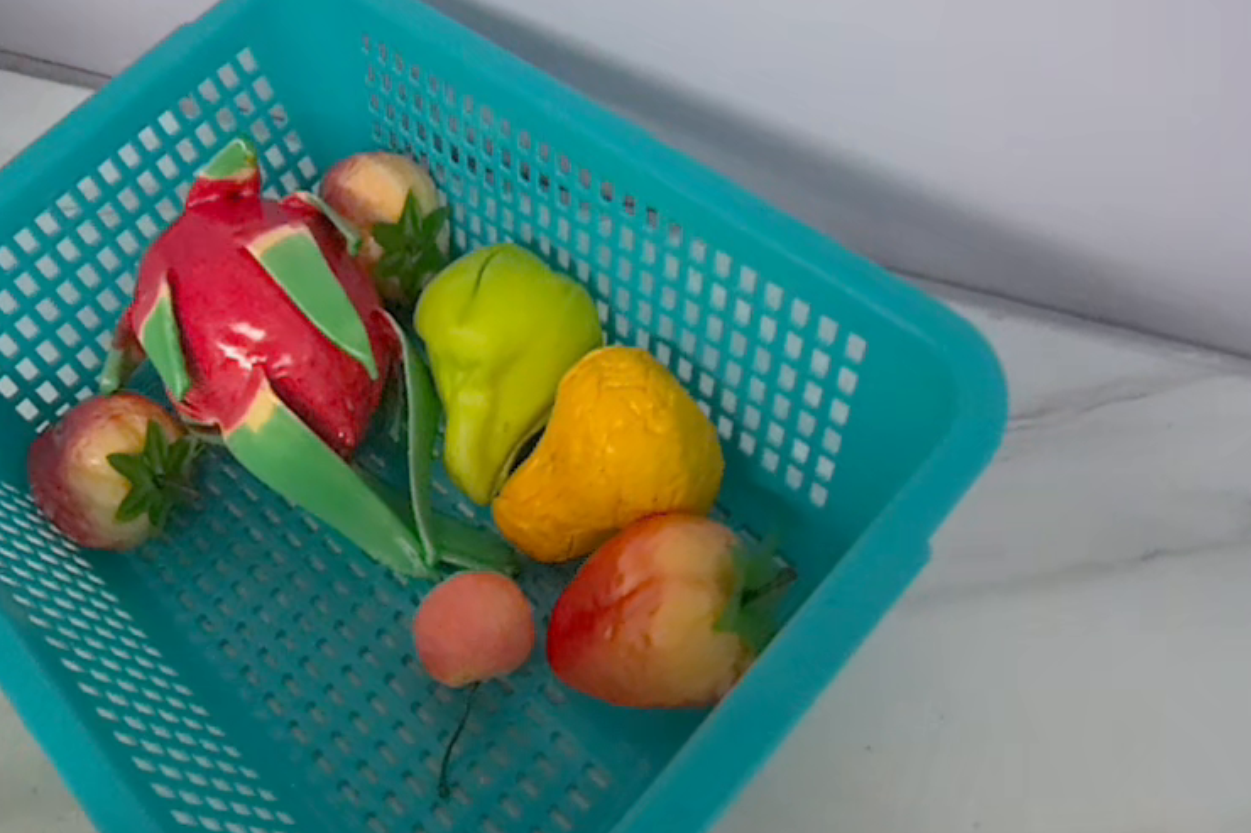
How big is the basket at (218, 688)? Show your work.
True size: about 26.1 cm
Opposite edges: (83, 804), (634, 128)
Size in the image = sqrt((634 - 83)^2 + (804 - 128)^2) = 872 px
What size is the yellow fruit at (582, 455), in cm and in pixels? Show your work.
True size: about 7.6 cm
Opposite edges: (505, 483), (703, 412)
Size in the image = sqrt((703 - 505)^2 + (483 - 412)^2) = 210 px
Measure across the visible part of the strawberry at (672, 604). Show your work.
True size: about 6.4 cm
Opposite edges: (615, 703), (719, 523)
Size in the image = sqrt((719 - 615)^2 + (703 - 523)^2) = 208 px
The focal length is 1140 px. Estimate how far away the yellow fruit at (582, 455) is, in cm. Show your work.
Depth = focal length * true size / size in the image = 1140 * 7.6 / 210 = 41.3 cm
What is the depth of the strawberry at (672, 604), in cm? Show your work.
Depth = focal length * true size / size in the image = 1140 * 6.4 / 208 = 35.1 cm
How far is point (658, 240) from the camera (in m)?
0.396
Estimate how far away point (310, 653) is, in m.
0.429
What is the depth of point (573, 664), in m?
0.383
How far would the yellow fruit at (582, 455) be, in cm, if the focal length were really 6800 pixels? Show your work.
Depth = focal length * true size / size in the image = 6800 * 7.6 / 210 = 246.1 cm
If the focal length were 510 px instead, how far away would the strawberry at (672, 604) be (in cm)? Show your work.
Depth = focal length * true size / size in the image = 510 * 6.4 / 208 = 15.7 cm
